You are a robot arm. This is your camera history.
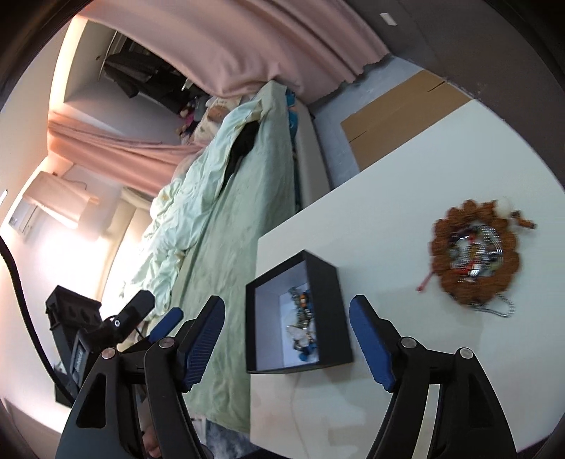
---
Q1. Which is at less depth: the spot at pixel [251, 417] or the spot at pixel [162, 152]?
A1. the spot at pixel [251, 417]

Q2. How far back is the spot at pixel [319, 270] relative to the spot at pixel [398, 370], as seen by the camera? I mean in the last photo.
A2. 6.0 inches

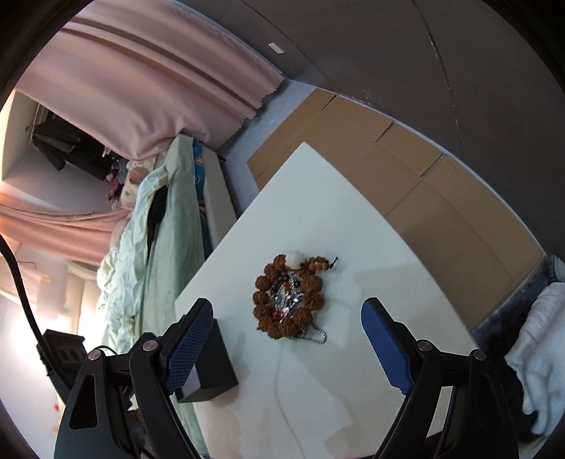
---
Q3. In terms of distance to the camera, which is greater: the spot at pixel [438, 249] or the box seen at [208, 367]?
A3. the spot at pixel [438, 249]

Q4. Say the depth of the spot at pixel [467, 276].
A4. 15.9 inches

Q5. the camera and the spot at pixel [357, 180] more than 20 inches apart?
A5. yes

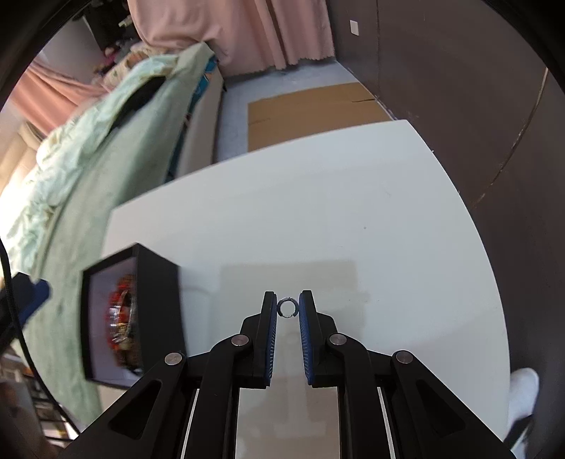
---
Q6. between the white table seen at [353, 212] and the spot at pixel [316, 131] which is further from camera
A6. the spot at pixel [316, 131]

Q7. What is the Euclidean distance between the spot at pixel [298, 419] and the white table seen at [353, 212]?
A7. 6.8 inches

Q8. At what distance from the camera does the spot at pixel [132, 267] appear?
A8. 6.9 inches

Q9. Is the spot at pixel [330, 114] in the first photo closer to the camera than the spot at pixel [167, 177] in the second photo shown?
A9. no

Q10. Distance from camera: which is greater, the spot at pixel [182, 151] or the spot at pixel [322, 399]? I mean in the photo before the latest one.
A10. the spot at pixel [182, 151]

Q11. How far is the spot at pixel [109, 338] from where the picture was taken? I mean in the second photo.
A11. 34.6 inches

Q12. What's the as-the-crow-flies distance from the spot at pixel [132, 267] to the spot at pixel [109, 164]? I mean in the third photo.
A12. 15.6 inches

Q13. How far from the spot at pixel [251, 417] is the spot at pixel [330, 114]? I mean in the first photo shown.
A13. 61.9 inches

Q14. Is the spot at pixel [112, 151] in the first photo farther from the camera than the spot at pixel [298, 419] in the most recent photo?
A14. yes

